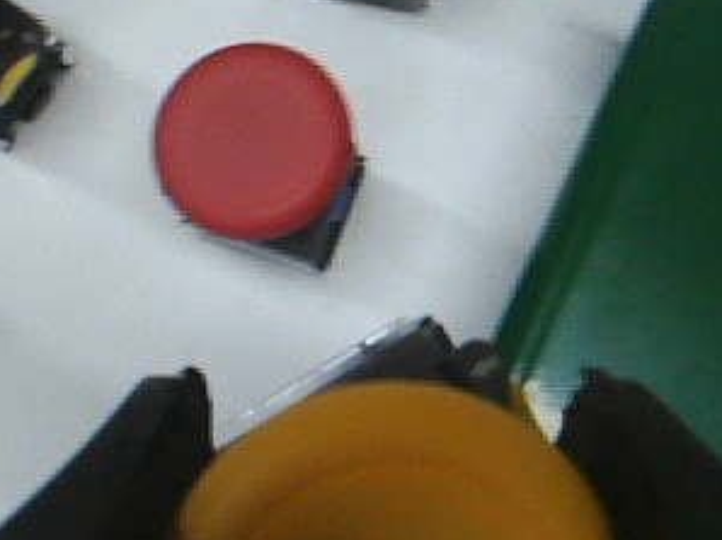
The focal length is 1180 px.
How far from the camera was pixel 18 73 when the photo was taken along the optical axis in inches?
10.47

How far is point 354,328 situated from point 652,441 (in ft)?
0.627

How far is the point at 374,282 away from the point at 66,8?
10.6 cm

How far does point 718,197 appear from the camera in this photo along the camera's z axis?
22.7 centimetres

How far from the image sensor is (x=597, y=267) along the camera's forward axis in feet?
0.745

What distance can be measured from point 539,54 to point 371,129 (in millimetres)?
47

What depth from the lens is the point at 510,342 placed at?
0.229m

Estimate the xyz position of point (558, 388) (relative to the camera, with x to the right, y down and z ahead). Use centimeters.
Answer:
(3.7, 2.2, 22.5)

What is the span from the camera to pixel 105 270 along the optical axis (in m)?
0.298

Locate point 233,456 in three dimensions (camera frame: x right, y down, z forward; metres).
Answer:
(-0.011, 0.016, 0.106)

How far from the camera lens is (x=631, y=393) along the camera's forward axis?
116mm

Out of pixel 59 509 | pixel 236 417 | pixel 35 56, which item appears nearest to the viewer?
pixel 59 509

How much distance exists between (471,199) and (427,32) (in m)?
0.045

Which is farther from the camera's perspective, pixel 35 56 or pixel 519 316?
pixel 35 56

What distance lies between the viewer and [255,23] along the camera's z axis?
30.4 cm

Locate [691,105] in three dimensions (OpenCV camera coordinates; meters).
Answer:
(0.065, -0.032, 0.229)

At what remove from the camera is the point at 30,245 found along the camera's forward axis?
299mm

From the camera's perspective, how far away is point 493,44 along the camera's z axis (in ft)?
0.992

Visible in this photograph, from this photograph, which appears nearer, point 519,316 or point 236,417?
point 519,316

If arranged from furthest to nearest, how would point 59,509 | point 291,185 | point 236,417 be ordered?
point 236,417 > point 291,185 > point 59,509

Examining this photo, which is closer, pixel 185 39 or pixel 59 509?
pixel 59 509

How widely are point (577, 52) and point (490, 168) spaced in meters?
0.038

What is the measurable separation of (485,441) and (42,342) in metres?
0.213
